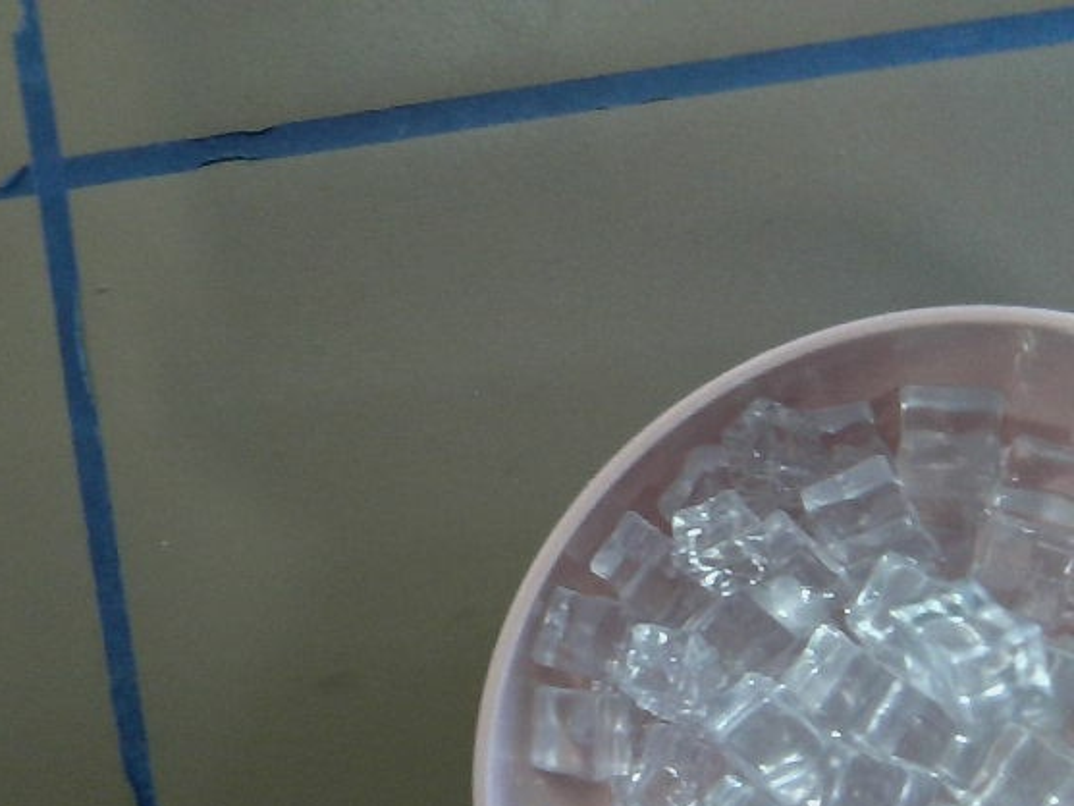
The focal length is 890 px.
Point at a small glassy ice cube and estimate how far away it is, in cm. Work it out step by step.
Location: (583, 627)
Edge pixels: (568, 671), (593, 596)
Apparent size = √((593 − 568)² + (671 − 596)²) = 79 px
True size ≈ 2.1 cm
Distance = focal length × true size ÷ apparent size = 890 × 2.1 ÷ 79 = 23.7 cm
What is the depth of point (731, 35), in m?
0.270
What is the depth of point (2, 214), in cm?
28.6
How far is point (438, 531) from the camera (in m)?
0.285
